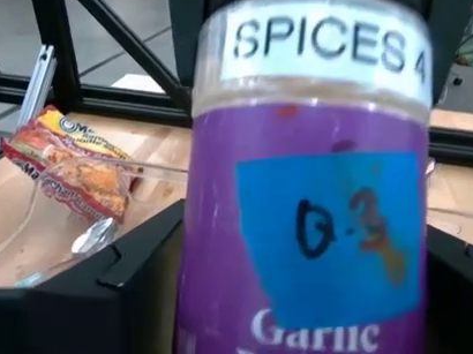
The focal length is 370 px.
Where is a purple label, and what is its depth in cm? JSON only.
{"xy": [247, 314], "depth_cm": 5.2}
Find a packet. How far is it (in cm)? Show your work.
Position in the image: (90, 185)
Opposite edges: (19, 129), (127, 201)
Apparent size = √((127 - 19)² + (201 - 129)²) = 130 px
Physical size ≈ 12.3 cm
Depth = focal length · physical size / apparent size = 370 · 12.3 / 130 = 35.0 cm
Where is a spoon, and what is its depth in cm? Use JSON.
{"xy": [95, 239], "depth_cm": 34.4}
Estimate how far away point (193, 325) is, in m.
0.059
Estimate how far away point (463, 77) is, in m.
3.145
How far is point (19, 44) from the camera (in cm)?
343.2
